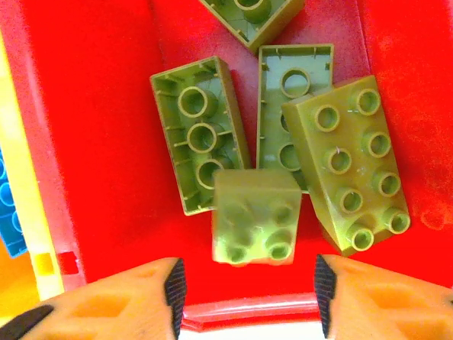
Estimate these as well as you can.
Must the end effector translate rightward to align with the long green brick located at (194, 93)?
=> no
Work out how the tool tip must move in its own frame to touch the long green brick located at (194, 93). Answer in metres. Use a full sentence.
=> The hand-frame displacement from the fingertips to the long green brick located at (194, 93) is 0.023 m to the left, 0.042 m up and 0.057 m forward.
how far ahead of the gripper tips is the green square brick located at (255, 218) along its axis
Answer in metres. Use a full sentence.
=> Along the gripper's pointing direction, the green square brick located at (255, 218) lies ahead of the fingertips by 0.017 m.
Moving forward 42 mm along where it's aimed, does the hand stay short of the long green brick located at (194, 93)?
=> yes
